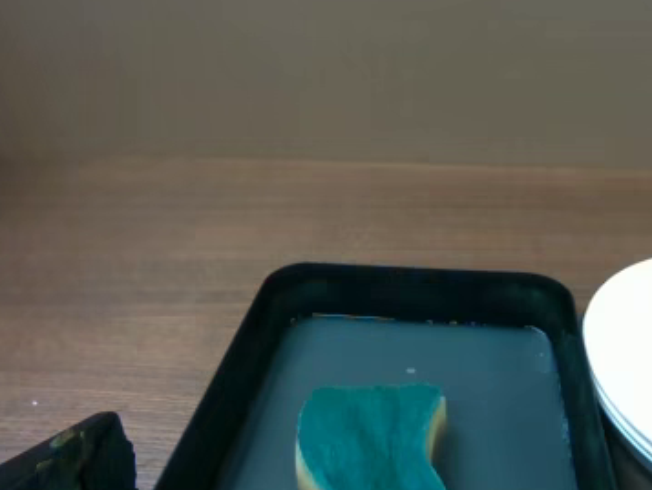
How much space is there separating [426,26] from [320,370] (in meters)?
0.348

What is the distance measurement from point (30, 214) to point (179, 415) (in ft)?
1.028

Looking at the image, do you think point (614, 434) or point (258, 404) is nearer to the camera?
point (614, 434)

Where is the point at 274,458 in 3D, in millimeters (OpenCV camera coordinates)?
(-23, 104, 301)

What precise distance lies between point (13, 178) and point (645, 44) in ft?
2.043

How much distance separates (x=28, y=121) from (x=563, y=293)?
595mm

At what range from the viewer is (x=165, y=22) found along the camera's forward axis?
596 mm

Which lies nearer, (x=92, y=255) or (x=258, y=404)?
(x=258, y=404)

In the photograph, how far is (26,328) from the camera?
16.49 inches

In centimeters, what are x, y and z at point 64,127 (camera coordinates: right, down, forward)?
(-27.2, -12.6, 68.3)

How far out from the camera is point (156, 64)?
0.621m

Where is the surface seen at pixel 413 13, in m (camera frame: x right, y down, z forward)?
(0.082, -0.213, 0.537)

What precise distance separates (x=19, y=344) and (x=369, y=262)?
0.230 m

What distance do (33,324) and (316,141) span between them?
316 mm

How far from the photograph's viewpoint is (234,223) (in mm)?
516

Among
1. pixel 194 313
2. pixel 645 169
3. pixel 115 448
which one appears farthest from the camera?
pixel 645 169

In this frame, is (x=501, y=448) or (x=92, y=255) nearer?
(x=501, y=448)

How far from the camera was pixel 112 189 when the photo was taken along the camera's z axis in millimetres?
599

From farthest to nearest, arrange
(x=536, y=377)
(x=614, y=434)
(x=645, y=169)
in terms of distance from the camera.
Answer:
(x=645, y=169), (x=536, y=377), (x=614, y=434)

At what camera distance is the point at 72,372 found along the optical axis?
376 mm

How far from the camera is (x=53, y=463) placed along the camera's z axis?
3.33 inches

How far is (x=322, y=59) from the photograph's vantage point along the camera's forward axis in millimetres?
580

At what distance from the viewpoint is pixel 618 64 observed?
51.7cm
